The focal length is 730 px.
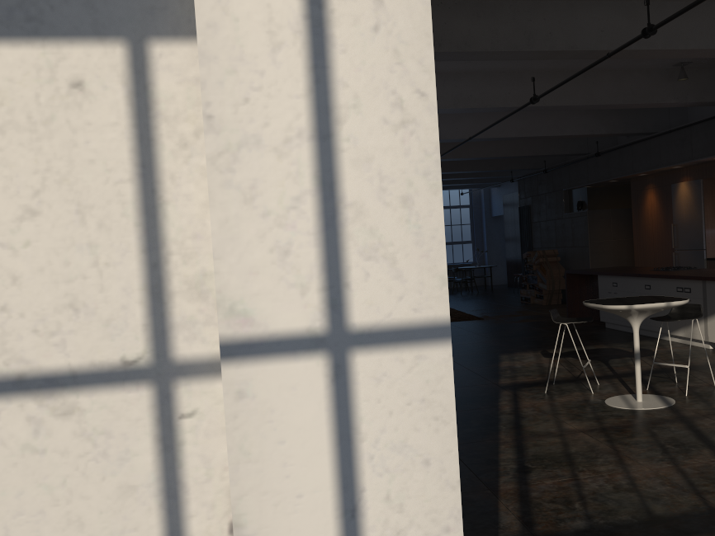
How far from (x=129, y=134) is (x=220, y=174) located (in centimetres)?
23

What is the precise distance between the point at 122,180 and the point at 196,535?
0.67 meters

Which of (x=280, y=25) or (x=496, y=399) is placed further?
(x=496, y=399)

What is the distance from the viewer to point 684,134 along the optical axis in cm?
1210

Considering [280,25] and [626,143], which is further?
[626,143]

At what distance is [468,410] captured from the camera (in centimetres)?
680

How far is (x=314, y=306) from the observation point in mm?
1271

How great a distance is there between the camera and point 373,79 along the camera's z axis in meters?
1.28

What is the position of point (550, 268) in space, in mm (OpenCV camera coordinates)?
(4524, 9, 16889)

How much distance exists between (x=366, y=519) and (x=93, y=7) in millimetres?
1034

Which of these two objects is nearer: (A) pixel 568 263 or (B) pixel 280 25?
(B) pixel 280 25

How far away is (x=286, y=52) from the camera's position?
1259 millimetres

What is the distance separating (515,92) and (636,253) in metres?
6.24

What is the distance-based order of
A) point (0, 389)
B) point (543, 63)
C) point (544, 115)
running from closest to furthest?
point (0, 389), point (543, 63), point (544, 115)

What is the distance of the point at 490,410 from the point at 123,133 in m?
5.84

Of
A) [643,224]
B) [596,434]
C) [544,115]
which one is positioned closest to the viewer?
[596,434]

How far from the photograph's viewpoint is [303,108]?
1265mm

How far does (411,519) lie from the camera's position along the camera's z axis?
1.30 m

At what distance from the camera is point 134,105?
4.47 feet

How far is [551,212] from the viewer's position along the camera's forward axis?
1810 centimetres

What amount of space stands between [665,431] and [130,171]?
5.23 meters

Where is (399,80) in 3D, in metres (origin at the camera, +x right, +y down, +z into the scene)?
(0.07, -0.33, 1.28)

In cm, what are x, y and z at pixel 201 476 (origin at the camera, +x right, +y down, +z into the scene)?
(-29, 39, 139)
